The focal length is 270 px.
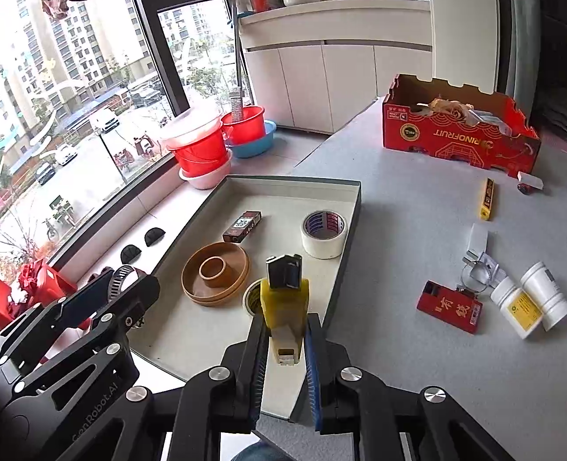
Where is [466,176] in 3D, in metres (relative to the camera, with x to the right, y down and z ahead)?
(0.298, -0.095, 0.367)

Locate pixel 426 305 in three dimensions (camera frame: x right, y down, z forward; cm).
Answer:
(13.9, 7.0, 22.9)

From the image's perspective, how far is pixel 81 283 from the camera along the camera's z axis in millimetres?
1191

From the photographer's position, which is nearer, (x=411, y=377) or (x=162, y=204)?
(x=411, y=377)

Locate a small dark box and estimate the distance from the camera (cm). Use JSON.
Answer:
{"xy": [242, 225], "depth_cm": 33.5}

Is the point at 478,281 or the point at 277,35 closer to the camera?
the point at 478,281

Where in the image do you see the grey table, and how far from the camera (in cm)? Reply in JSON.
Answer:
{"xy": [438, 369], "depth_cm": 19.1}

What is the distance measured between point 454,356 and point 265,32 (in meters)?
1.676

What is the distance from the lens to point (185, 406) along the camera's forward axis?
2.23 inches

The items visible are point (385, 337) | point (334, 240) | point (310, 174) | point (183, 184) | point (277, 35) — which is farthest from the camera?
point (183, 184)

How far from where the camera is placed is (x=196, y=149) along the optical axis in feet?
4.324

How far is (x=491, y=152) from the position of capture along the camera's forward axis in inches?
13.60

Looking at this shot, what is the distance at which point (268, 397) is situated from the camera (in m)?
0.205

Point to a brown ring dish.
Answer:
(216,274)

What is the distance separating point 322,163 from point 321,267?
218 millimetres

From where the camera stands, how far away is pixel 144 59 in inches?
46.96

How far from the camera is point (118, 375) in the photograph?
0.083 m

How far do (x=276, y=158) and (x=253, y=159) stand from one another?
0.146m

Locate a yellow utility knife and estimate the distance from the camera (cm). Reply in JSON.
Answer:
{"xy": [284, 302], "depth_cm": 9.8}

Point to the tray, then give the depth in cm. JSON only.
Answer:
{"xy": [293, 179], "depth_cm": 37.3}

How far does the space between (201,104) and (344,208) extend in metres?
1.228

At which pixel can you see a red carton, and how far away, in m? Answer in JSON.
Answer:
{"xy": [460, 129], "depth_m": 0.352}

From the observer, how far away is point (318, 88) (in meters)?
1.360
